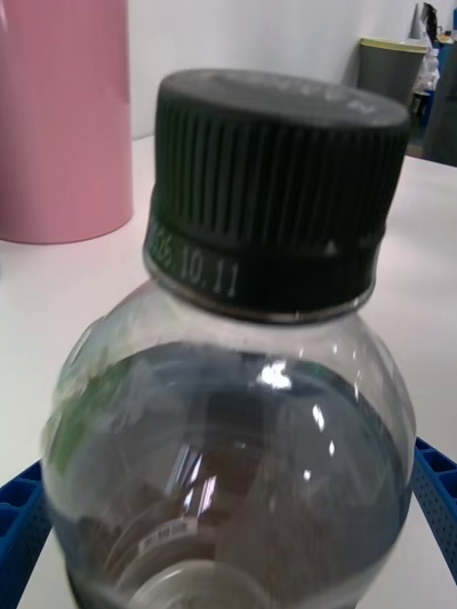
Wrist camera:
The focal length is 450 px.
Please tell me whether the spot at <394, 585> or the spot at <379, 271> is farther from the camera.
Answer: the spot at <379, 271>
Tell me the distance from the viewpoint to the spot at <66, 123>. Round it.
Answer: It's 0.35 meters away.
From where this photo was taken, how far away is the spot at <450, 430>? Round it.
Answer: Around 0.25 meters.
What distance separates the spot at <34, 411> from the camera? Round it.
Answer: About 0.24 meters from the camera.
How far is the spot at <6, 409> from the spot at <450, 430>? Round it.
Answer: My estimate is 0.25 meters.
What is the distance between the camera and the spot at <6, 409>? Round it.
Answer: It's roughly 0.24 meters from the lens.
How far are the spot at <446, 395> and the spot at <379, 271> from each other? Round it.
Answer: About 0.16 meters apart.
